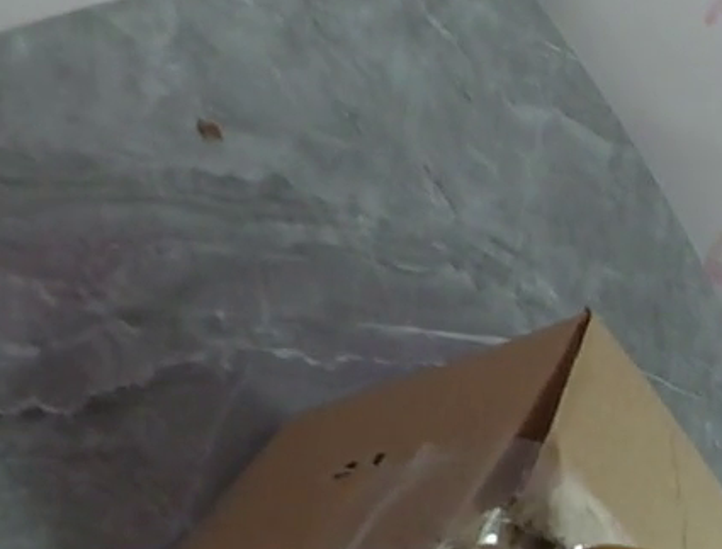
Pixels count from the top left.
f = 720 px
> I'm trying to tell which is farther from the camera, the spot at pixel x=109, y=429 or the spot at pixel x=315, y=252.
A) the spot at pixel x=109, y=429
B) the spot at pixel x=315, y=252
B
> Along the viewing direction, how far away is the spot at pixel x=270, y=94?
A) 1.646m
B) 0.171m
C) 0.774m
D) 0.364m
D
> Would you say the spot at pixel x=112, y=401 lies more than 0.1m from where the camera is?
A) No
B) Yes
B
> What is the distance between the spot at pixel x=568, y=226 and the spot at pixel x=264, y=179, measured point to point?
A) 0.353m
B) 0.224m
B
